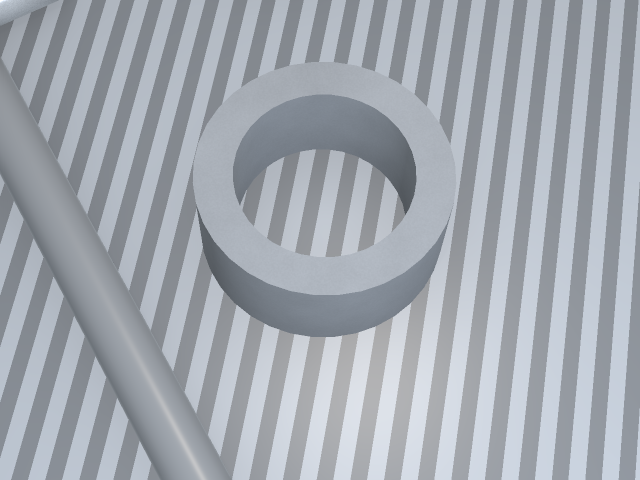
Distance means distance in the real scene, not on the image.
What is the distance between pixel 242,264 and pixel 603,8, measured point to point? No need to be exact.
Roughly 24 cm.
Which is nearest the camera out of pixel 163,18 and pixel 587,421?
pixel 587,421
Straight-line distance, pixel 162,354 to pixel 82,231? No need to be exact.
Approximately 6 cm.
What depth would a depth sensor at the camera report for pixel 162,354? No need to be exact.
49 cm, roughly.
